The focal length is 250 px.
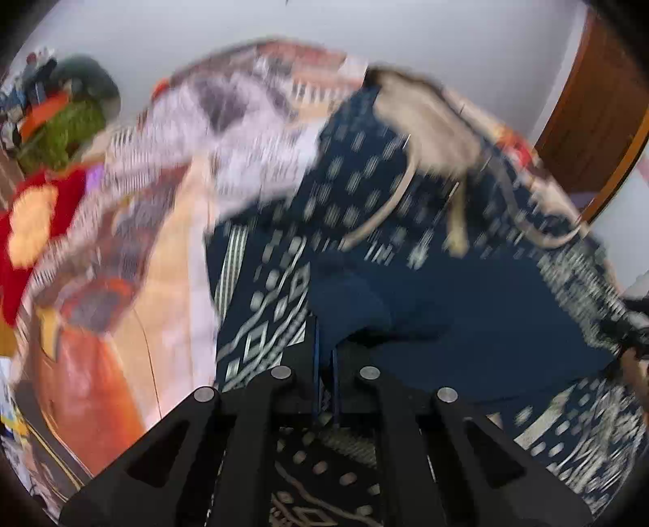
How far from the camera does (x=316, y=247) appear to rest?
8.12 inches

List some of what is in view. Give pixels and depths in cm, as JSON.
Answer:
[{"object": "navy garment", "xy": [405, 259], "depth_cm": 19.3}]

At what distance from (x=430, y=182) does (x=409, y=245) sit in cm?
5.9

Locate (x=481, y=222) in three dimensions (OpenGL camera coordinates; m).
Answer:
(0.142, 0.036, -0.193)

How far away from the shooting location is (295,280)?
0.192 meters

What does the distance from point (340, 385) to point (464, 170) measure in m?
0.198

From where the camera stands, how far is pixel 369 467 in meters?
0.112

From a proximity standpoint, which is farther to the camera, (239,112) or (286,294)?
(239,112)

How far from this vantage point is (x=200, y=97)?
311mm

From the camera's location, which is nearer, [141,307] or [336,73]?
[141,307]

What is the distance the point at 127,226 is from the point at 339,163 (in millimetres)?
214

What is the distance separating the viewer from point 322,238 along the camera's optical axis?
0.679ft

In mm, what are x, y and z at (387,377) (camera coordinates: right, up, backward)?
(19, -36, -71)

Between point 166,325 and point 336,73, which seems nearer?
point 166,325

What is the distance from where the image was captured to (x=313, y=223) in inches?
8.17

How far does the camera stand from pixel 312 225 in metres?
0.208

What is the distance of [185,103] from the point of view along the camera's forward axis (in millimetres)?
304

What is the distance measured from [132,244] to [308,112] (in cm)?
31.1
